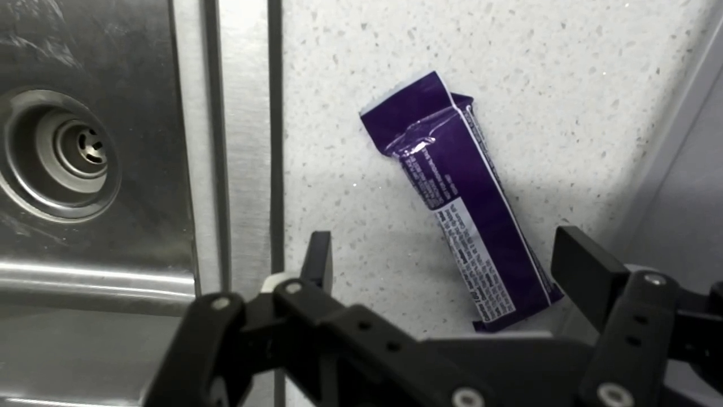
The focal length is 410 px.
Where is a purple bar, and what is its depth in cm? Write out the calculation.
Location: (471, 209)
Opposite edges: (404, 87), (529, 316)
Size in pixels = sqrt((529 - 404)**2 + (316 - 87)**2) = 261 px
Actual size ~ 13.2 cm
Distance = focal length * actual size / size in pixels = 410 * 13.2 / 261 = 20.7 cm
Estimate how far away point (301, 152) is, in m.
0.21
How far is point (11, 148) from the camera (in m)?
0.36
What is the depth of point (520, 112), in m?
0.20
